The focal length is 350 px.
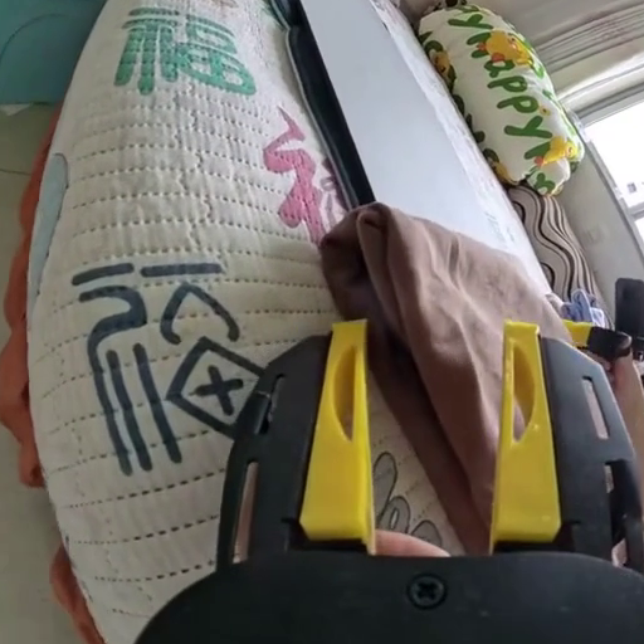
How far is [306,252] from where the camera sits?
0.633 feet

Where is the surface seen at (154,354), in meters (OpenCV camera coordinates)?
(-0.062, 0.011, 0.126)

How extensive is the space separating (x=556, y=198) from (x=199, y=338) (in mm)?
2011

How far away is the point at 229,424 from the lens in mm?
128

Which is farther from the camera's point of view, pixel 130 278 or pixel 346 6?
pixel 346 6

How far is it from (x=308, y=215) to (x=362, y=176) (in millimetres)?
74

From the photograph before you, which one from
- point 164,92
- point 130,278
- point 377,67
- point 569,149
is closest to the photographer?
point 130,278

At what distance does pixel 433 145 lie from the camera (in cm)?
48.3

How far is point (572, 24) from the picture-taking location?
123.9 cm

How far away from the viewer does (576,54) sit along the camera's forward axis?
1.264m

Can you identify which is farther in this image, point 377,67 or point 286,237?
point 377,67

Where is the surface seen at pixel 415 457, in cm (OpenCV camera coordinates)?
(4.4, 6.9, 16.6)

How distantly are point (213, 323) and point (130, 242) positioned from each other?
0.049 m

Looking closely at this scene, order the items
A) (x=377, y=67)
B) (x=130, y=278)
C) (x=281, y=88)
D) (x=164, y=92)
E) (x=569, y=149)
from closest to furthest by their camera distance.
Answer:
1. (x=130, y=278)
2. (x=164, y=92)
3. (x=281, y=88)
4. (x=377, y=67)
5. (x=569, y=149)

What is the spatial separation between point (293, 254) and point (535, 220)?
61.67 inches

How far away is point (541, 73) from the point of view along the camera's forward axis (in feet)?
3.814

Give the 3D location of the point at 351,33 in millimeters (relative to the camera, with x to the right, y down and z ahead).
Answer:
(11, -403, 404)

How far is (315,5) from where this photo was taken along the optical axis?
0.342 metres

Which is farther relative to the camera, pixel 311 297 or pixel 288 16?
pixel 288 16

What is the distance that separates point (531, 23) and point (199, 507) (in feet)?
8.520

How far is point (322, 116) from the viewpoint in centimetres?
26.5

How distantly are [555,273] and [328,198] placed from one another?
4.906ft

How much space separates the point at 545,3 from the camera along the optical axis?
134.5 centimetres
